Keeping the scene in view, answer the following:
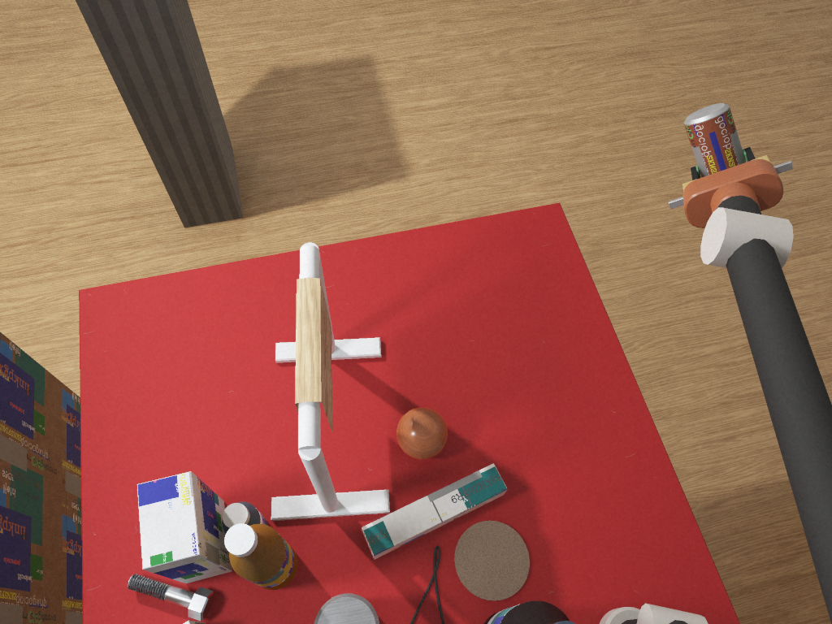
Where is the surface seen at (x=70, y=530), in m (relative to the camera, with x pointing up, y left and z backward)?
(-0.410, 0.648, -1.208)

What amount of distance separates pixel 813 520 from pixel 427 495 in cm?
51.4

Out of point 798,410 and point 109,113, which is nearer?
point 798,410

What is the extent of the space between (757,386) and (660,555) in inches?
50.58

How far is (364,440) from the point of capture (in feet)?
3.060

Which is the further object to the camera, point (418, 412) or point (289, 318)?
point (289, 318)

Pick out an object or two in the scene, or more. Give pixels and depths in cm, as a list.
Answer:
- box [182, 529]: 70.6 cm
- bottle [261, 555]: 69.0 cm

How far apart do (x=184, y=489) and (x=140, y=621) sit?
0.227 metres

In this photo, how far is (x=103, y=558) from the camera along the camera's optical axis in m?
0.846

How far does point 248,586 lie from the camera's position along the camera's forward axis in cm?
83.7

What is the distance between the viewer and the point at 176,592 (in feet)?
2.651

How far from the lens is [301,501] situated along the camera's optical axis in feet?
2.880

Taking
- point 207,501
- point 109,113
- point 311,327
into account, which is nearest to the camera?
point 311,327

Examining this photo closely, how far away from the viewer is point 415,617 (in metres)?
0.826

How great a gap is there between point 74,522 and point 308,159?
143.7cm

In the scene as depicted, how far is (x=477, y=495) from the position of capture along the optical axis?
2.841ft

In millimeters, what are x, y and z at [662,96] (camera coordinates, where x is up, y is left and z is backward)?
(836, -956, -2498)

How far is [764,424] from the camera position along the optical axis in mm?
1892
